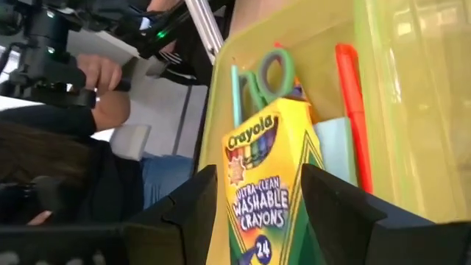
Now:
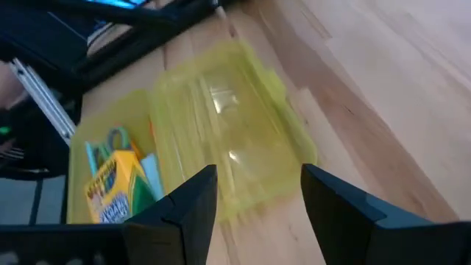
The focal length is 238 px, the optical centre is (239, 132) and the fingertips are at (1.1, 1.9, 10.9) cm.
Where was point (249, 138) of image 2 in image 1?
out of view
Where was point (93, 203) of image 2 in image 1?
[230, 169]
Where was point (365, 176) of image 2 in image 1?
out of view
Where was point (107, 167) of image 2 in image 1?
[261, 122]
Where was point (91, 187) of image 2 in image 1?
[231, 143]
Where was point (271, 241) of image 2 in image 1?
out of view
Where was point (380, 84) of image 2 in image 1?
out of view
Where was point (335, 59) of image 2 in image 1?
out of view
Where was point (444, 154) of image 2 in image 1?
out of view
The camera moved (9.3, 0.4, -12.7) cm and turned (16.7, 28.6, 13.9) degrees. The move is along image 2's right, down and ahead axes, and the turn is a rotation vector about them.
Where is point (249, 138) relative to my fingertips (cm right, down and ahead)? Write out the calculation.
Match in image 1: out of view, so can't triangulate
Depth by eye ~ 26.9 cm
Right of the camera = (x - centre x) * depth / focal length = (249 - 239) * 26.9 / 238 = 1.1 cm
Down from the camera = (y - centre y) * depth / focal length = (138 - 132) * 26.9 / 238 = 0.7 cm
Offset = (right, down, depth) - fingertips = (1.1, 0.7, 26.9) - (1.1, 1.9, 10.9) = (0.0, -1.2, 16.0) cm
Between the fingers? no
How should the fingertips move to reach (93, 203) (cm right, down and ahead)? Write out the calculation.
Match in image 1: (230, 169)
Lens distortion: small
With the camera's turn undone = (230, 169) rotated by (-16.7, -28.6, -13.9) degrees = (112, 278)
Shift in y = 278 - 203 = 75 px
Pixels from centre = 278 - 132 = 146 px
Depth = (focal length * move down - pixels from centre * move ahead) / shift = (238 * 0.4 - 146 * (-12.7)) / 75 = (95.2 - (-1854.2)) / 75 = 1949.4 / 75 = 26.0 cm
Right of the camera ~ -16.3 cm
Down from the camera ~ 7.8 cm
Offset = (right, down, depth) - fingertips = (-16.3, 7.8, 26.0) - (1.1, 1.9, 10.9) = (-17.4, 5.9, 15.1) cm
Between the fingers? no
